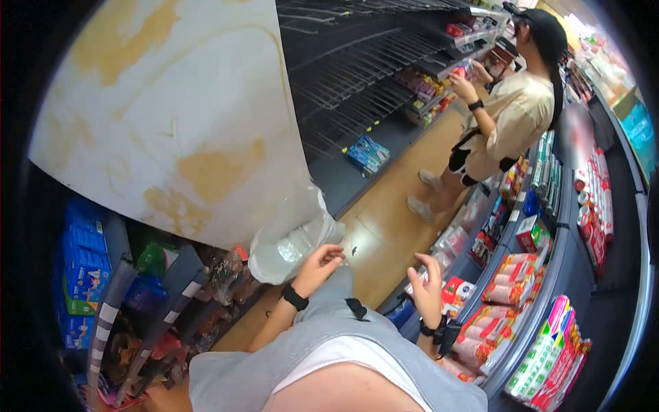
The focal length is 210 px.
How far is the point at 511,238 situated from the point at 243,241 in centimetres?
111.3

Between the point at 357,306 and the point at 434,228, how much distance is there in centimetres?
122.3

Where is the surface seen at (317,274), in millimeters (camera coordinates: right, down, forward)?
(-50, 109, 390)

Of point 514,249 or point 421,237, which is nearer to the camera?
point 514,249

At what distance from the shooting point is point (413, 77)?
1.35m

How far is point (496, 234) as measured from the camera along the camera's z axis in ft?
3.18

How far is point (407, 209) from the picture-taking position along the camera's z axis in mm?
1540

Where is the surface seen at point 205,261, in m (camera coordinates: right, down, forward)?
(-0.658, 0.210, 0.830)

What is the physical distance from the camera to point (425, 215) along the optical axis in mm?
1464

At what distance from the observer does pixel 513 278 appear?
0.49m

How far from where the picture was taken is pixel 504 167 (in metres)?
0.79

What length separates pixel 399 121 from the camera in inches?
63.21

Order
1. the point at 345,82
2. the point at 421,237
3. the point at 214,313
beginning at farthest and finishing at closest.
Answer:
1. the point at 421,237
2. the point at 214,313
3. the point at 345,82

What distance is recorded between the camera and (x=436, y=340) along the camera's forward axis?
316 mm

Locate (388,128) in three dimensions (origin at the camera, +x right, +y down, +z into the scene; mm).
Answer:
(361, -707, 1562)

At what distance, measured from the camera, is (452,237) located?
1.26 meters

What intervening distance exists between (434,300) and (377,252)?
1.10 metres

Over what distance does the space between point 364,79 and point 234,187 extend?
554mm

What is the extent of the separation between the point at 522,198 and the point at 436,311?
831mm

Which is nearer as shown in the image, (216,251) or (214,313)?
(216,251)

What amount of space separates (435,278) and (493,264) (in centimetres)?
48.7

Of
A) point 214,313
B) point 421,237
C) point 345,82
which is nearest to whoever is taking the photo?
point 345,82
